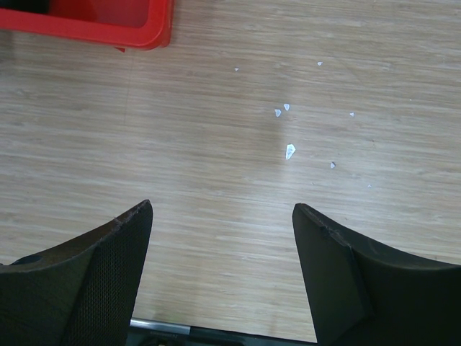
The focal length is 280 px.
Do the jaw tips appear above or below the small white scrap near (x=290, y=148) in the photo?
The jaw tips appear below the small white scrap near (x=290, y=148) in the photo.
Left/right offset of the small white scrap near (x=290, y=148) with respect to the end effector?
Close to 66 mm right.
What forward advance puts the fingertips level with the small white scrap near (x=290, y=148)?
126 mm from the fingertips.
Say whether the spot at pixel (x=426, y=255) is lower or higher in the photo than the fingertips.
The spot at pixel (x=426, y=255) is lower in the photo.
